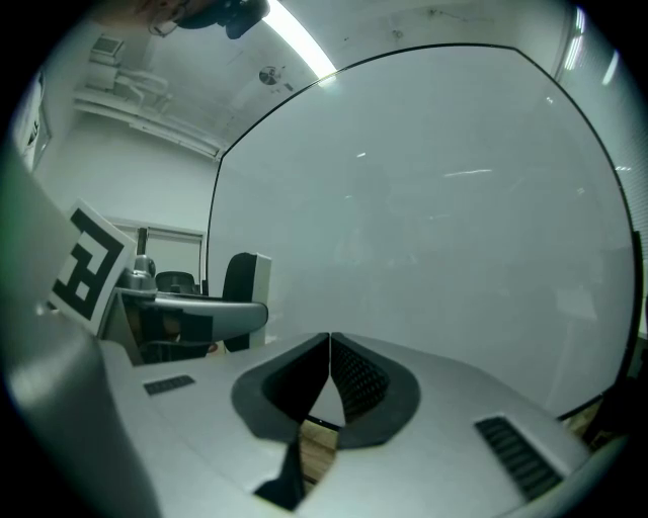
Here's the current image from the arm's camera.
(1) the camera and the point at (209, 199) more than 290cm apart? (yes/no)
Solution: No
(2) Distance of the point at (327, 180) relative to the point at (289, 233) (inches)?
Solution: 4.7in
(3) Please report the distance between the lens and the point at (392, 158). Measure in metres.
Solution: 0.197m
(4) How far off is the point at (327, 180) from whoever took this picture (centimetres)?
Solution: 25.1cm
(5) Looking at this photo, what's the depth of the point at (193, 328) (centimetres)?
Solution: 8.2cm
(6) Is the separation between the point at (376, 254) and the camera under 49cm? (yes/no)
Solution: Yes
